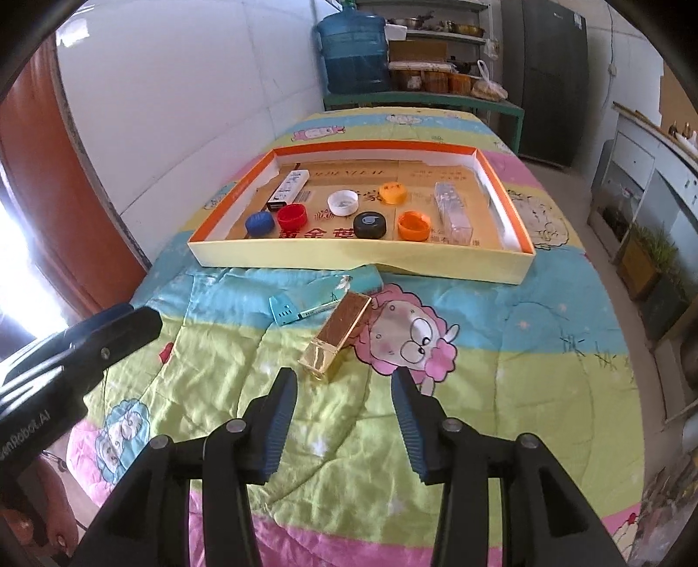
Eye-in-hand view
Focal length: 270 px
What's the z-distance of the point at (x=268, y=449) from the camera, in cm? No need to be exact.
Close to 7 centimetres.

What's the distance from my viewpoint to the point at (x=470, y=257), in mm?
Estimated at 178 millimetres.

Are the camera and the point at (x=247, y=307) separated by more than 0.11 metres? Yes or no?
yes

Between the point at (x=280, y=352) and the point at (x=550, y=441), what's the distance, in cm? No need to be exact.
They're about 19 centimetres apart.

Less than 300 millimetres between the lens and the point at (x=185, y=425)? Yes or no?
yes

